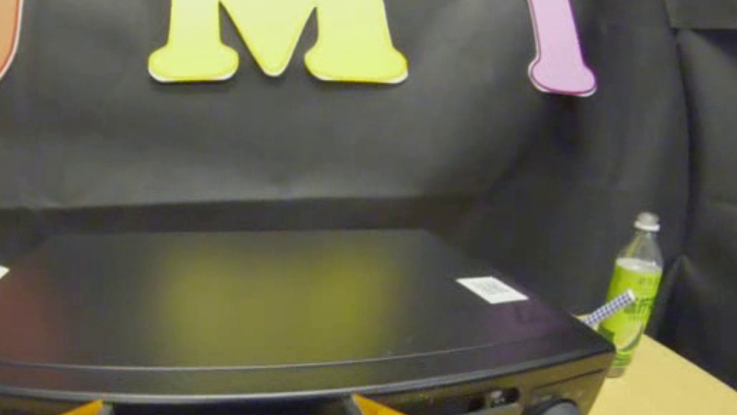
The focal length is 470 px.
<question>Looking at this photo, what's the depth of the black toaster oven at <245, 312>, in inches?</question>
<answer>The depth is 8 inches.</answer>
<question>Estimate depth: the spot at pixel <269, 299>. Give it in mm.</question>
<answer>The spot at pixel <269, 299> sits about 225 millimeters away.</answer>
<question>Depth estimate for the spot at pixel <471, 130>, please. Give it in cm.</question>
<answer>Roughly 65 centimeters.</answer>
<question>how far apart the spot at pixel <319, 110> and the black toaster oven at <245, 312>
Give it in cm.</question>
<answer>Around 42 centimeters, point to point.</answer>
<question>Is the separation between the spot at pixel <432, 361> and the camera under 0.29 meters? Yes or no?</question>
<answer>yes</answer>
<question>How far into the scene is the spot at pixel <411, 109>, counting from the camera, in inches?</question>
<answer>Close to 24 inches.</answer>
